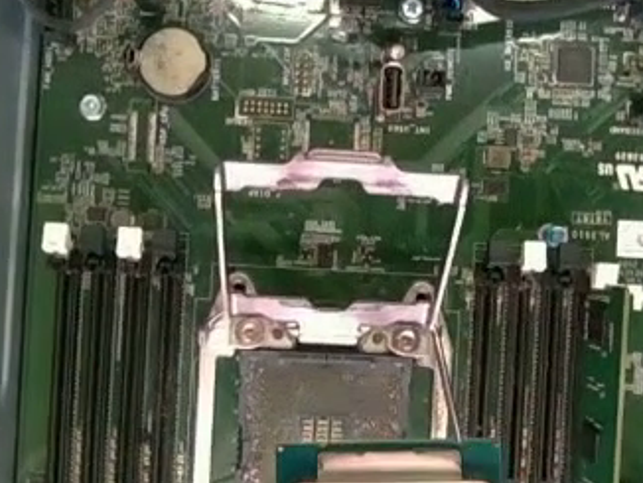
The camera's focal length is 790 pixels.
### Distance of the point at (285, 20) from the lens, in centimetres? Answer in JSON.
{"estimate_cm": 23.9}

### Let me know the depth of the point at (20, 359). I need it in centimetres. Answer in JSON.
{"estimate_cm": 23.7}

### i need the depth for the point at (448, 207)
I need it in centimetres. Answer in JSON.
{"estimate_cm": 23.9}

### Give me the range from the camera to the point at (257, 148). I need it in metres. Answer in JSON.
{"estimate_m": 0.239}

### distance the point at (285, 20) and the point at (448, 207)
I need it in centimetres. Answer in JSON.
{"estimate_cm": 7.6}

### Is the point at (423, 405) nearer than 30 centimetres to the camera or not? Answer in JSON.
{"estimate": true}

